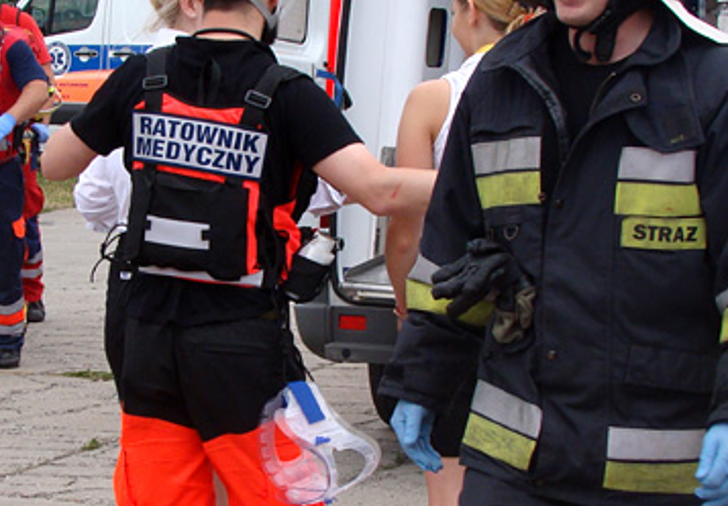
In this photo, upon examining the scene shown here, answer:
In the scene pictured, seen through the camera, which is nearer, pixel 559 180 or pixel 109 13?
pixel 559 180

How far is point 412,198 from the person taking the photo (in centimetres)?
424

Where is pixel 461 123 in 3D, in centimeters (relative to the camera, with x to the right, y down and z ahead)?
(17, -23, 343)

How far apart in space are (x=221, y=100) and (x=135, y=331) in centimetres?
54

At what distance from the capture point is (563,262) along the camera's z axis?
3.21 m

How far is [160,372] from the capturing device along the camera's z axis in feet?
13.7

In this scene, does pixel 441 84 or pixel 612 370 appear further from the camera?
pixel 441 84

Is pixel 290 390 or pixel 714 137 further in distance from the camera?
pixel 290 390

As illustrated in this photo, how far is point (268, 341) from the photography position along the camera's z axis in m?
4.21

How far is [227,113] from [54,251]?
36.9ft

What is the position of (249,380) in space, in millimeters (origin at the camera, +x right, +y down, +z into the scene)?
(-249, 278, 4159)

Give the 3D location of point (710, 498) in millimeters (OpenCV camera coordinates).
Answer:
(549, 390, 3075)

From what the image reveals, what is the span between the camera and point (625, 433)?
10.4 feet

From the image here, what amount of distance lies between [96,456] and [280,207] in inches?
142

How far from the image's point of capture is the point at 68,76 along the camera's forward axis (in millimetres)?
20140

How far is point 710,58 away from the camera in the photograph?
3.23 m

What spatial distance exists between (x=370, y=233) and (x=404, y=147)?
9.99 feet

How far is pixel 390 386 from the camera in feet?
11.2

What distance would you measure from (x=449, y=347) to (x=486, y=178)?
308 millimetres

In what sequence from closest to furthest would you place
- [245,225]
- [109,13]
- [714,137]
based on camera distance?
[714,137]
[245,225]
[109,13]

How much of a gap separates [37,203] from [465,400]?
22.6 feet

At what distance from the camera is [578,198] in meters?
3.22

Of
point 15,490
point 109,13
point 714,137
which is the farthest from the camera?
point 109,13
